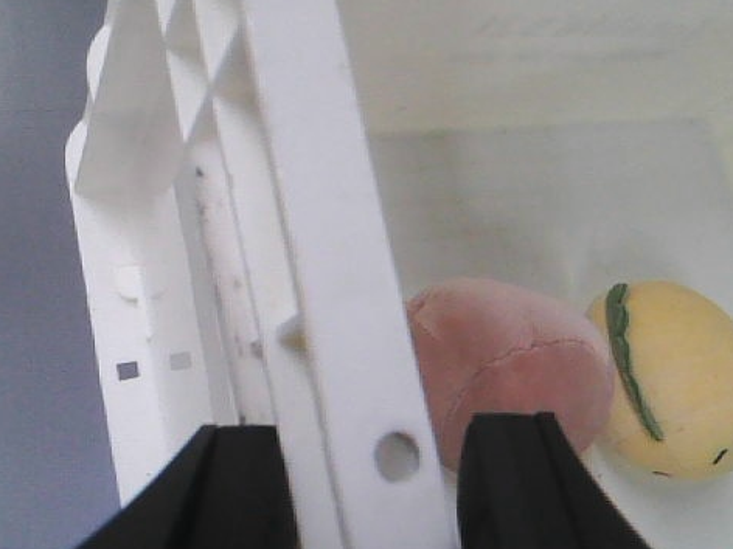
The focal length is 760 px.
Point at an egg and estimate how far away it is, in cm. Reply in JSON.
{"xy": [693, 402], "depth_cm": 30.4}
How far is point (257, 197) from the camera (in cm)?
12.2
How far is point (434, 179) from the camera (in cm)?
38.1
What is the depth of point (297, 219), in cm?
9.4
